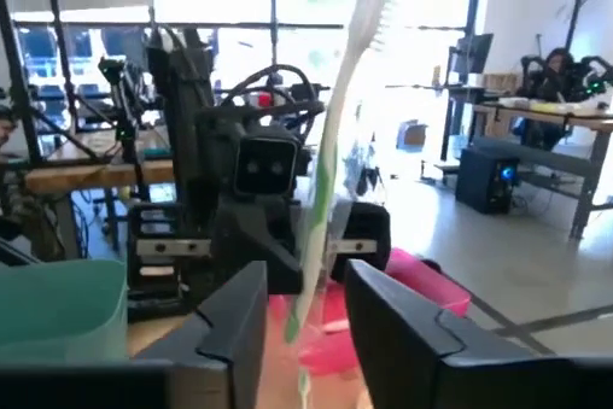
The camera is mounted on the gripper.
Operator: I need the distance from the fingertips to the green toothbrush near x=317, y=218. Tell me briefly.
Robot: approx 6.6 cm
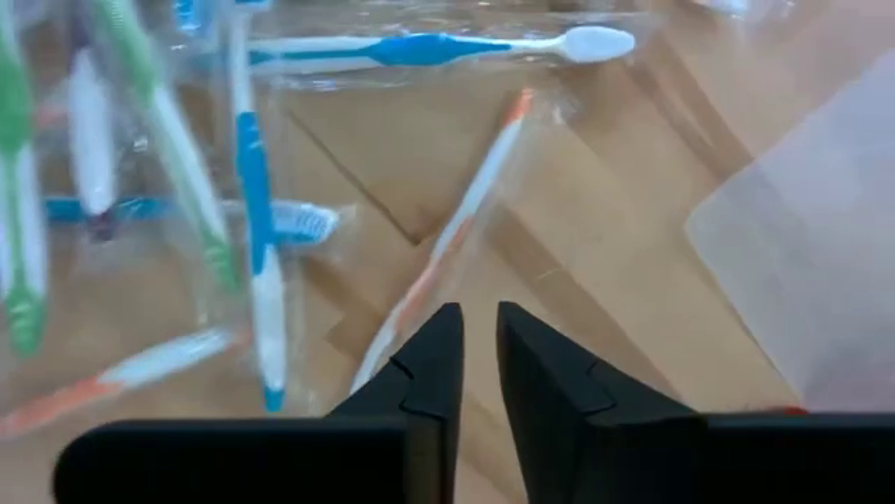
Operator: I need the distance from the fingertips to the orange-accented toothbrush near x=448, y=240. Tell me briefly.
Robot: approx 8.9 cm
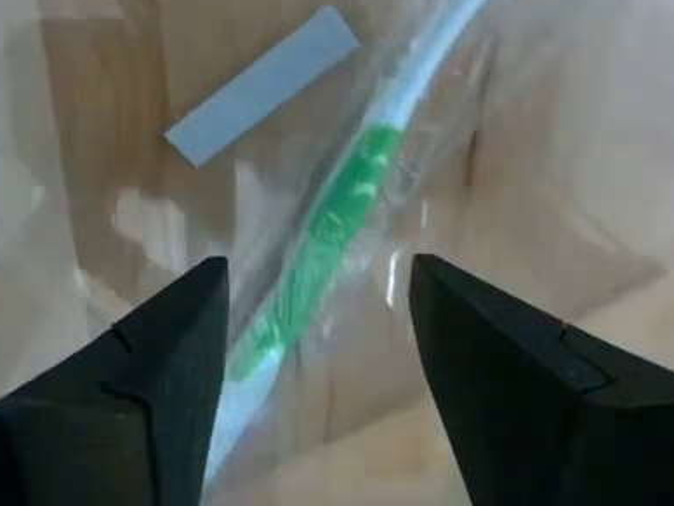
Operator: I need the distance from the fingertips to the green-and-white toothbrush near x=395, y=141. Tell me briefly.
Robot: approx 3.0 cm
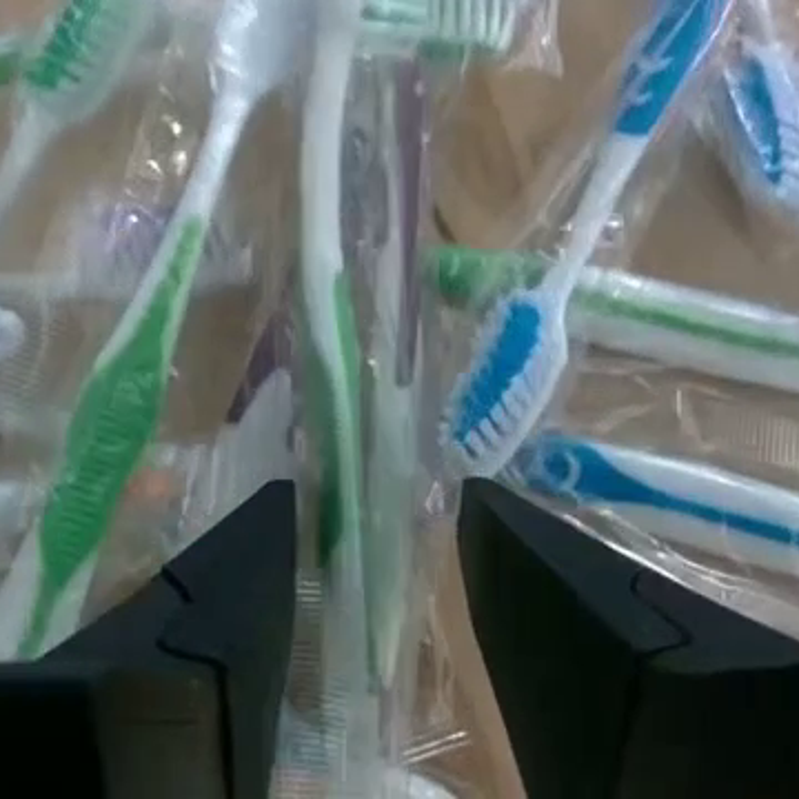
Operator: I need the distance from the fingertips to the green-and-white wrapped toothbrush near x=342, y=402. Tell me briefly.
Robot: approx 1.9 cm
